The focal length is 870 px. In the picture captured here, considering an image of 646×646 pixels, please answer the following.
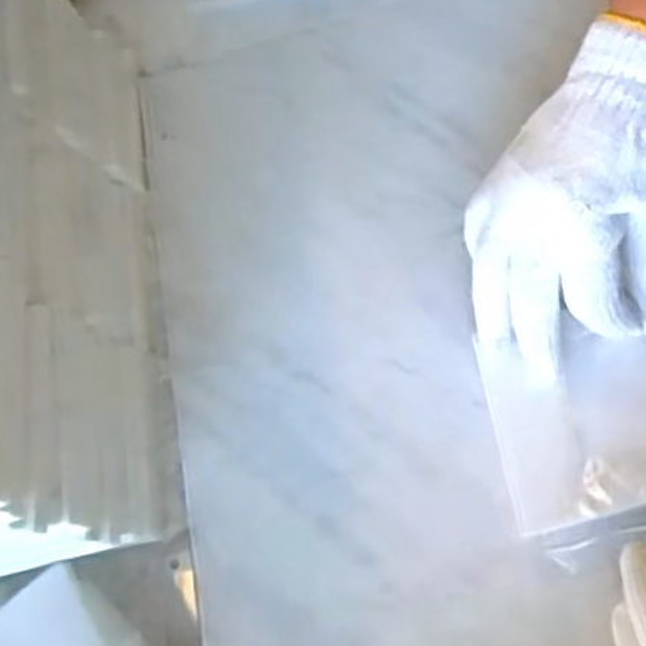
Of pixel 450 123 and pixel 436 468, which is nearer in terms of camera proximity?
pixel 436 468

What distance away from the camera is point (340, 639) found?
0.45 meters

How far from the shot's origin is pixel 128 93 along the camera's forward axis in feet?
1.82

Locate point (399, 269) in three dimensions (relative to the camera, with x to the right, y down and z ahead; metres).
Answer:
(0.043, -0.031, 0.487)

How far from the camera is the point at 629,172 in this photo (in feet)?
1.18

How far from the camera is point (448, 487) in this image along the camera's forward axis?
1.486ft

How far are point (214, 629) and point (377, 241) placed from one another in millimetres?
211

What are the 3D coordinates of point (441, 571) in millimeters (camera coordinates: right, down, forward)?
(61, 120, 446)

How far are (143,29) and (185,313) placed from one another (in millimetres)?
204

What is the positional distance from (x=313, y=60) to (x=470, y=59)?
0.10 meters

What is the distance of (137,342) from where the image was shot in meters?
0.50

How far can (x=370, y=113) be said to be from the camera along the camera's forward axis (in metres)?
0.52

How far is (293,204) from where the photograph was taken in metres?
0.52

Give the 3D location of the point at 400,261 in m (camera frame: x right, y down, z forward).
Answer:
(0.044, -0.036, 0.488)

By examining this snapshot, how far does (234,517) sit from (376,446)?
0.08 m

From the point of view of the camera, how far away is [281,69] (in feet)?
1.79

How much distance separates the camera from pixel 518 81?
49.7cm

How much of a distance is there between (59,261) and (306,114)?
174 millimetres

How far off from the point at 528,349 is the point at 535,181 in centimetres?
8.4
